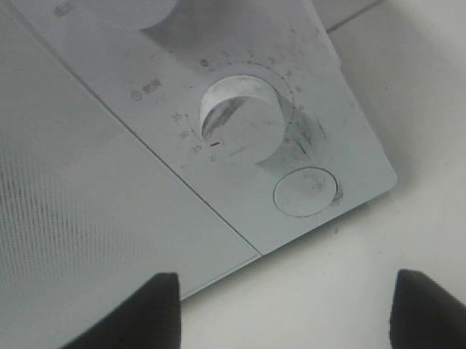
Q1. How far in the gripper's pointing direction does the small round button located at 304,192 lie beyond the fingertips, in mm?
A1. Roughly 126 mm ahead of the tips.

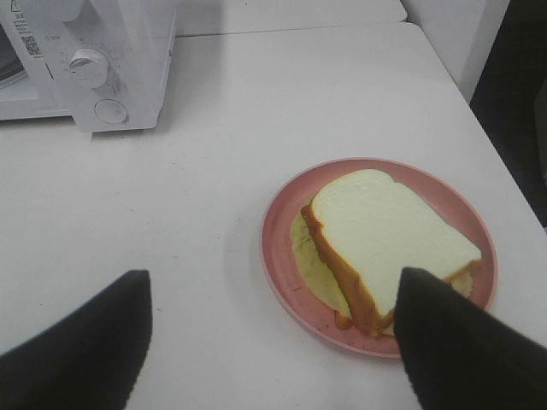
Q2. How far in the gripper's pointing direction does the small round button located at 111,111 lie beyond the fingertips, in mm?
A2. Roughly 401 mm ahead of the tips.

